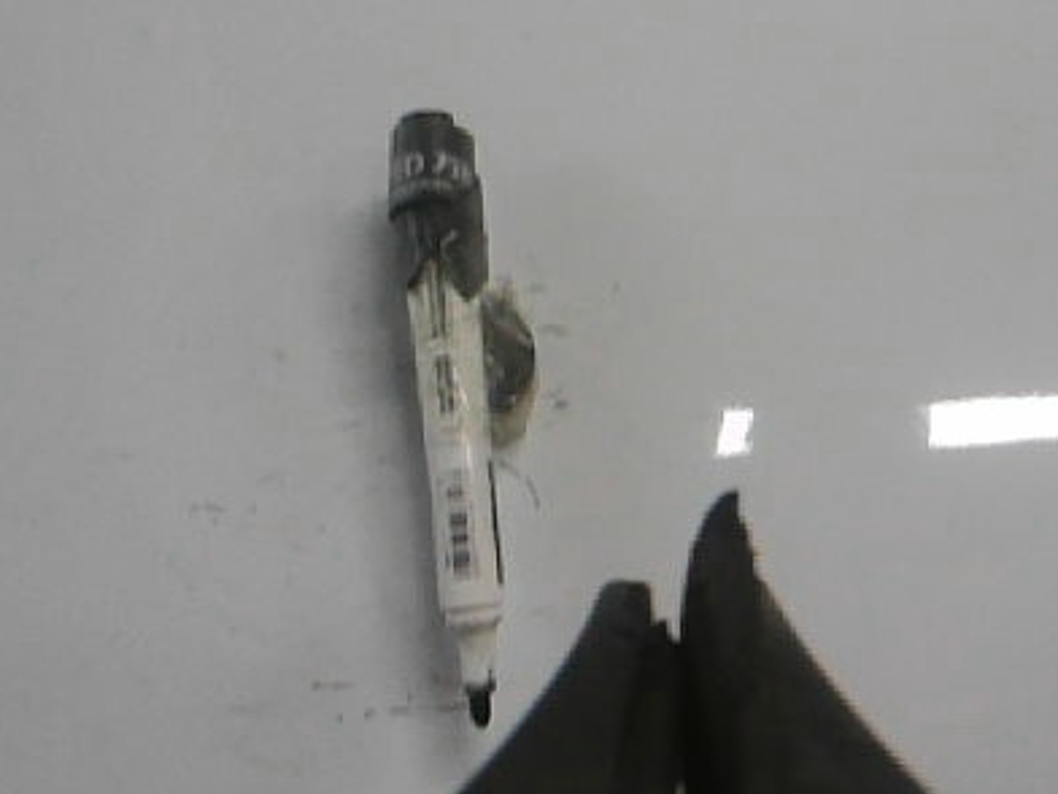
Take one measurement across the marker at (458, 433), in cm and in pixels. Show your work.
Real size ≈ 14.0 cm
Edges: (426, 111), (487, 721)
Size in pixels = √((487 - 426)² + (721 - 111)²) = 613 px
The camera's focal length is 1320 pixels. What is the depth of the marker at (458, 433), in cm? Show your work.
Depth = focal length × real size / size in pixels = 1320 × 14.0 / 613 = 30.1 cm
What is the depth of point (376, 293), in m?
0.33
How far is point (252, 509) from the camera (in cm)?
31.9
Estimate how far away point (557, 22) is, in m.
0.34
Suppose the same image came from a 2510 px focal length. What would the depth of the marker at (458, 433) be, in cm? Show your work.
Depth = focal length × real size / size in pixels = 2510 × 14.0 / 613 = 57.3 cm
